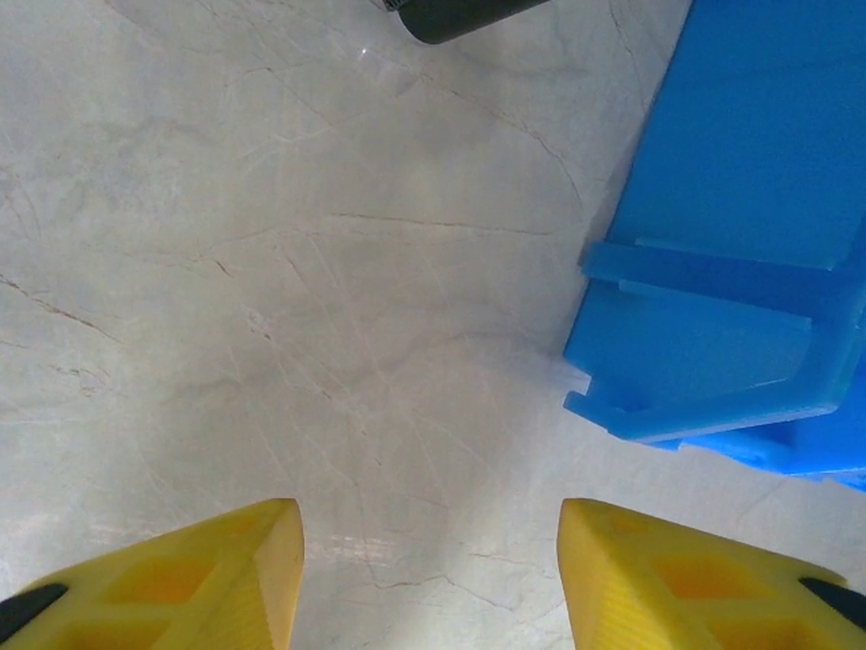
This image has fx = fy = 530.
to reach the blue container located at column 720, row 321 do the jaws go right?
Yes
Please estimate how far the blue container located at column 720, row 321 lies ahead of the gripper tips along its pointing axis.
Approximately 9.6 centimetres
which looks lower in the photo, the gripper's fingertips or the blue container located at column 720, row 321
The gripper's fingertips
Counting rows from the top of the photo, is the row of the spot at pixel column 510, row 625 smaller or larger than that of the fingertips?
Larger
